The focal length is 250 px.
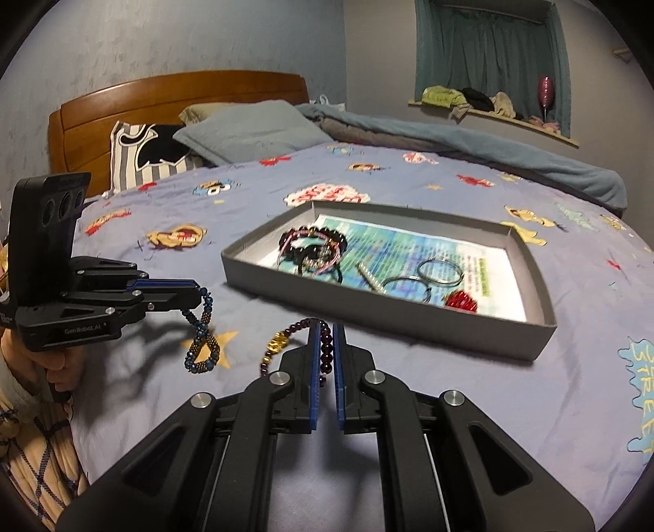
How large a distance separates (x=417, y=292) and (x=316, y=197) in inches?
12.18

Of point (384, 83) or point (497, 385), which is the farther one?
point (384, 83)

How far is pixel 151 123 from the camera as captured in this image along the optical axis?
0.829 metres

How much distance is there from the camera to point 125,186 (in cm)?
68.8

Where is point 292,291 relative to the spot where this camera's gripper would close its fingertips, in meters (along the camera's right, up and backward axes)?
(-0.027, 0.018, -0.070)

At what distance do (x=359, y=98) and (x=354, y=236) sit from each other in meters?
2.389

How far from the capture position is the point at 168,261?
0.914 feet

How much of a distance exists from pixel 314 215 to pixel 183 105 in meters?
1.169

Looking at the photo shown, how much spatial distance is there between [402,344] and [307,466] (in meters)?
0.102

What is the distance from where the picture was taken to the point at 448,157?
94.7 centimetres

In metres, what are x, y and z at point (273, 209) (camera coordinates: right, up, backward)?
(-0.088, 0.103, -0.423)

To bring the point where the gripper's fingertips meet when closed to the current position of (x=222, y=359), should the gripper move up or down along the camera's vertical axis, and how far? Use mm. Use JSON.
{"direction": "down", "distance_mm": 29}

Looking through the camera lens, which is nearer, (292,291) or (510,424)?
(510,424)

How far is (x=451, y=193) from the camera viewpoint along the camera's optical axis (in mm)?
493

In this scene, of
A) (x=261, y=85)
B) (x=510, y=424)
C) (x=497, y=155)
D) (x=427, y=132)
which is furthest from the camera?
(x=261, y=85)

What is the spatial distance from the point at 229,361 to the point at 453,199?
0.494 m

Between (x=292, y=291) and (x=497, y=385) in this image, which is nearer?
(x=497, y=385)

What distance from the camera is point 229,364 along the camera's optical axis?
16.1cm

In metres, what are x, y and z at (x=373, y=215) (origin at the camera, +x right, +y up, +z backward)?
(0.067, 0.073, -0.332)

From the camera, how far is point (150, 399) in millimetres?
132

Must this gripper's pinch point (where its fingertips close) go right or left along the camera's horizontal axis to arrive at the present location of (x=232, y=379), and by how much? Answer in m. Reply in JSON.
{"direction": "left", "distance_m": 0.063}

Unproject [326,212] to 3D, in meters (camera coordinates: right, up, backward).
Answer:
(0.004, 0.082, -0.363)

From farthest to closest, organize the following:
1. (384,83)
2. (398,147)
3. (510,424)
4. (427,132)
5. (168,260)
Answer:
(384,83) → (398,147) → (427,132) → (168,260) → (510,424)

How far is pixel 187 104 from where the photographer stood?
0.946 metres

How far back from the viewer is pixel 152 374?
0.494 feet

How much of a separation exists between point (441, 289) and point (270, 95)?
166.7 cm

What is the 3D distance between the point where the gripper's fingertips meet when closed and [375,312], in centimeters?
5.4
